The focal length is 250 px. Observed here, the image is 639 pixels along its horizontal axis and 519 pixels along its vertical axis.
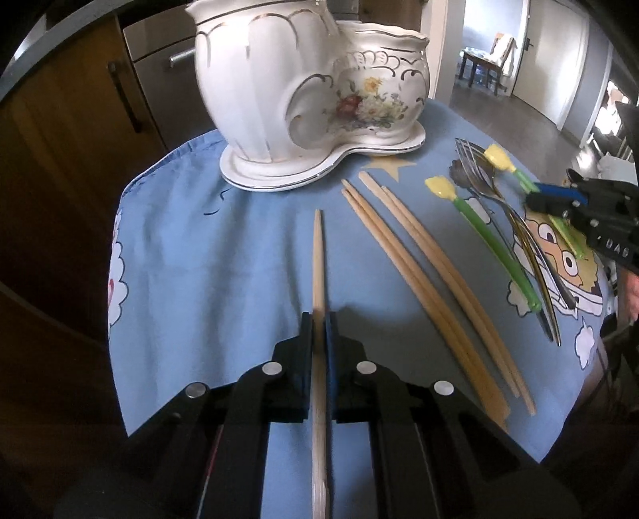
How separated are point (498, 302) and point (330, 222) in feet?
0.41

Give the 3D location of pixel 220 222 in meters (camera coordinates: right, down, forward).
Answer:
(-0.067, -0.028, 0.162)

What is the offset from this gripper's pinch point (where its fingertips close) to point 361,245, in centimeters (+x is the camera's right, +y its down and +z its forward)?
(2.9, -4.6, 2.3)

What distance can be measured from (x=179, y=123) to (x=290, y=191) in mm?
365

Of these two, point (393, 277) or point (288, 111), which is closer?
point (288, 111)

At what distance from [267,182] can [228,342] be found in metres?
0.11

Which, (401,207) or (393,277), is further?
(401,207)

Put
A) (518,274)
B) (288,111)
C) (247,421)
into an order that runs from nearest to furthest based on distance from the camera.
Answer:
(247,421) < (288,111) < (518,274)

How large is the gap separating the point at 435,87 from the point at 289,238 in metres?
1.11

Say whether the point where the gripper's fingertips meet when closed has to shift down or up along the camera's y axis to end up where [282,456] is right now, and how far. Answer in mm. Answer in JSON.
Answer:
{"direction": "down", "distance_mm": 59}

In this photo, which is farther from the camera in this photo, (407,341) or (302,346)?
(407,341)

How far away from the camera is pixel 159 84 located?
272mm

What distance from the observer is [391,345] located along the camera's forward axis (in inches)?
4.73

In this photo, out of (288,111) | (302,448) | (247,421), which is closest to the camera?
(247,421)

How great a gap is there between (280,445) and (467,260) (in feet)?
0.52

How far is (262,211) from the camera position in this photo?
17.0cm

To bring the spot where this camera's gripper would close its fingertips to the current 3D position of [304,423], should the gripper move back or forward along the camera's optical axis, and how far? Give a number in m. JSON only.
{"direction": "back", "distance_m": 0.030}

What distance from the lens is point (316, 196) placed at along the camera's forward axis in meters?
0.18

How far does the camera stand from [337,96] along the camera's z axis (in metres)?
0.12

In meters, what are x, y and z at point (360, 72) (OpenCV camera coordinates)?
(0.028, -0.119, 0.118)

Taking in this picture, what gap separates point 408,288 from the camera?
0.446 feet

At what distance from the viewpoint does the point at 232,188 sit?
180mm

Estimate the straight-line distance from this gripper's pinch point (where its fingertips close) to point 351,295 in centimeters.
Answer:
2.6

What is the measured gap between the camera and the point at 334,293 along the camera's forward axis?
13.7 cm

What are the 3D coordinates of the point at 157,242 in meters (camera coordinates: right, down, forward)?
(-0.119, -0.016, 0.156)

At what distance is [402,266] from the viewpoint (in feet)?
0.47

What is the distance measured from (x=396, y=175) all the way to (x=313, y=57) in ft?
0.40
